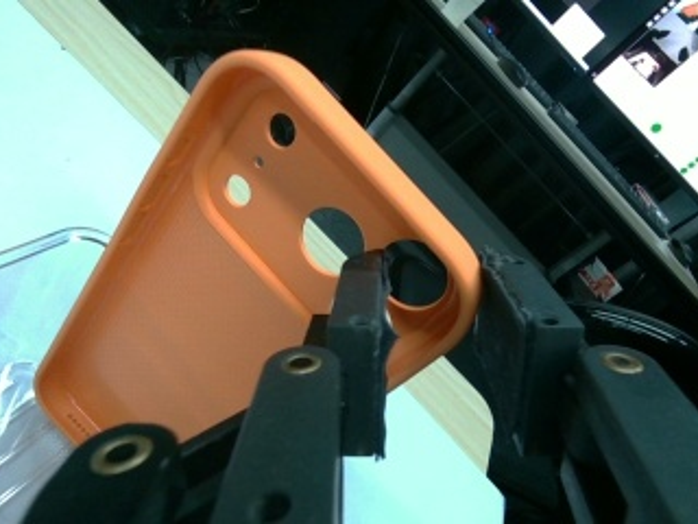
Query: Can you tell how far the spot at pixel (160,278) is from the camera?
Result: About 12.8 cm
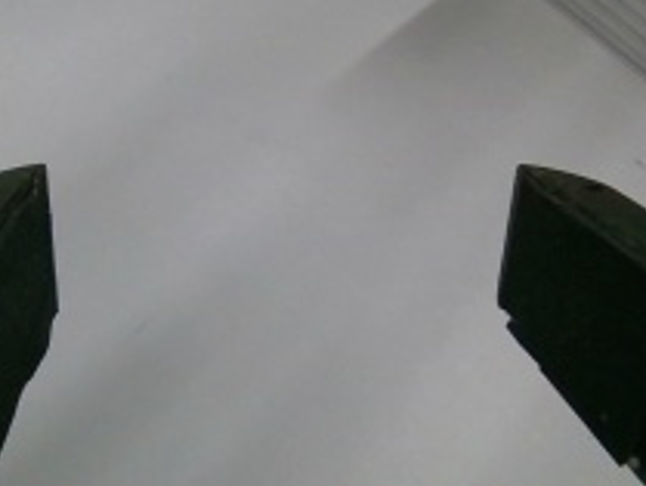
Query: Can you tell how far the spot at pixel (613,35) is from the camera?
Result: About 30.2 cm
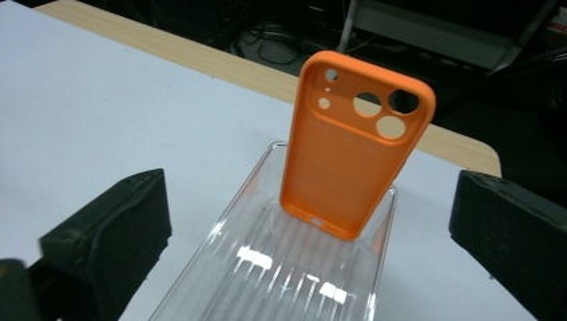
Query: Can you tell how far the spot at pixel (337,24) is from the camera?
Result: About 179.2 cm
